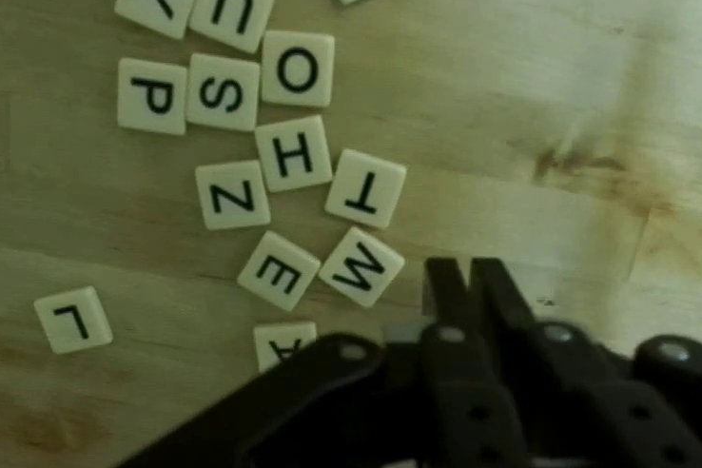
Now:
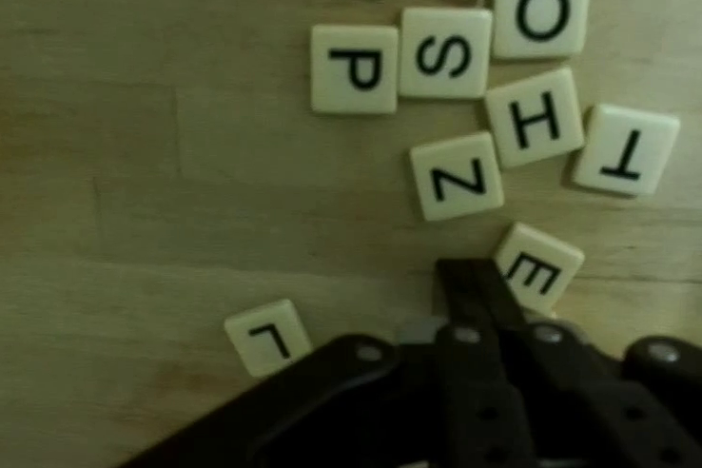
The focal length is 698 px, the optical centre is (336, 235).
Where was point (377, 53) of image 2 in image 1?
[169, 85]
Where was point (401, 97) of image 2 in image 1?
[189, 123]
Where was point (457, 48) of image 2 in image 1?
[231, 89]
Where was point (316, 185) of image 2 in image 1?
[119, 189]
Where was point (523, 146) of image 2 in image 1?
[284, 175]
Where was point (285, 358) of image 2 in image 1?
[84, 338]
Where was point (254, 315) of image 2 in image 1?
[60, 297]
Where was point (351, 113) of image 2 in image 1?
[148, 131]
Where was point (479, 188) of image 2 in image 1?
[249, 206]
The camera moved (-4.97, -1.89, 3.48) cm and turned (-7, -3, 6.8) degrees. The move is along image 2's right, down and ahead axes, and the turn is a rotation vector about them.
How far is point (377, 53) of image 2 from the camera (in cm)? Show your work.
In image 1: (169, 85)
Lens distortion: small
Without the rotation = (169, 85) rotated by (7, 3, -6.8) degrees = (180, 15)
Shift in x = 180 - 377 = -197 px
Pixels from centre = 180 - 336 = -156 px
Depth = (focal length · move right - pixels from centre · move ahead) / shift = (698 · (-4.97) - (-156) · 3.48) / (-197) = (-3469.06 - (-542.88)) / (-197) = -2926.18 / (-197) = 14.9 cm
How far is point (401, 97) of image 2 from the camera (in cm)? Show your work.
In image 1: (189, 123)
Lens distortion: small
Without the rotation = (189, 123) rotated by (7, 3, -6.8) degrees = (206, 52)
Shift in x = 206 - 401 = -195 px
Pixels from centre = 206 - 336 = -130 px
Depth = (focal length · move right - pixels from centre · move ahead) / shift = (698 · (-4.97) - (-130) · 3.48) / (-195) = (-3469.06 - (-452.4)) / (-195) = -3016.66 / (-195) = 15.5 cm
